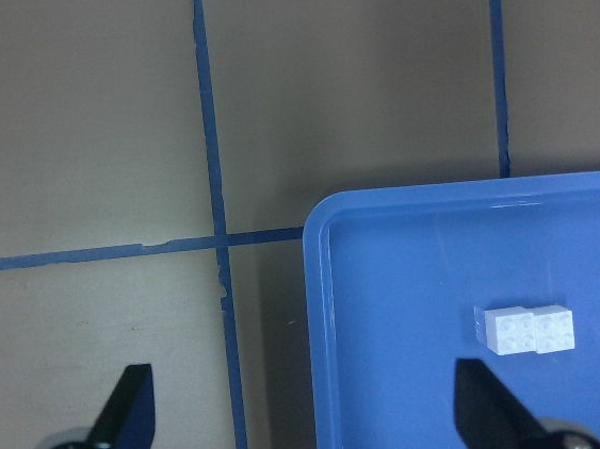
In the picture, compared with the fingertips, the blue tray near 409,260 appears higher.
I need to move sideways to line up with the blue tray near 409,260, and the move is 0.108 meters right.
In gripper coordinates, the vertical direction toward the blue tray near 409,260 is down.
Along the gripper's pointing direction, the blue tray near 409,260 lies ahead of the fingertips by 0.249 meters.
